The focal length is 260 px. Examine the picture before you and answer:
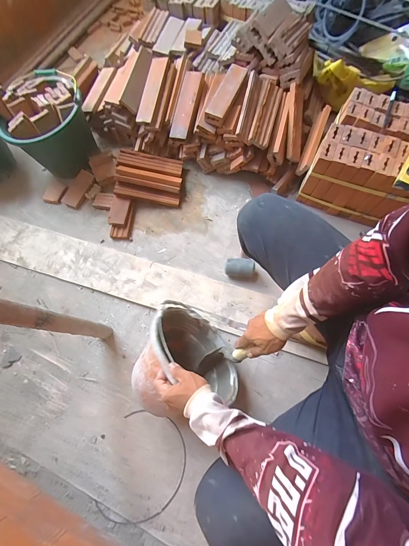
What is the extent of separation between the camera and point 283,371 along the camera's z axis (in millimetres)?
736

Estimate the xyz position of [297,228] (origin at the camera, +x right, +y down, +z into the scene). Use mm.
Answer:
(186, -89, 512)

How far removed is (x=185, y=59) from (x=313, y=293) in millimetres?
955

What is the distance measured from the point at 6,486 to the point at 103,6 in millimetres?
1969

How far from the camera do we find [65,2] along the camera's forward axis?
1.220 metres

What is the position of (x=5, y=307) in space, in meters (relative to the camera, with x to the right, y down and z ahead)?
(-0.323, 0.057, 0.417)

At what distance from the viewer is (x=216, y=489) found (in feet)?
1.400

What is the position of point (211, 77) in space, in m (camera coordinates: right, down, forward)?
(0.023, -0.678, 0.891)

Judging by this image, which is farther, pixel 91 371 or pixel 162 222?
pixel 162 222

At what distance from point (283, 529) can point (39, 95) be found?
48.11 inches

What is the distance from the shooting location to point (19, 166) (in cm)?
104.6

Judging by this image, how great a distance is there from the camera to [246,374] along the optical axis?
73.4 centimetres

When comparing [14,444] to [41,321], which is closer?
[41,321]

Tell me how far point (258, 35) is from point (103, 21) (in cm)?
98.4

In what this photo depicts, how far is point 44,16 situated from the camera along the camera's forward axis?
120.4 cm

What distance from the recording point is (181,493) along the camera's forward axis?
0.637 metres

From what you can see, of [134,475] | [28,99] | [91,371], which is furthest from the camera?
[28,99]

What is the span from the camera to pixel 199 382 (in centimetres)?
44.9

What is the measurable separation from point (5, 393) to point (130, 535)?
50.7 centimetres

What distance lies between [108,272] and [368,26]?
1364 millimetres

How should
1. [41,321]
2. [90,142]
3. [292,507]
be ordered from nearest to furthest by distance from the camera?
[292,507] → [41,321] → [90,142]

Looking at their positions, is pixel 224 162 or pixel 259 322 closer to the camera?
pixel 259 322

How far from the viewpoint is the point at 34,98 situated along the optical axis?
844mm
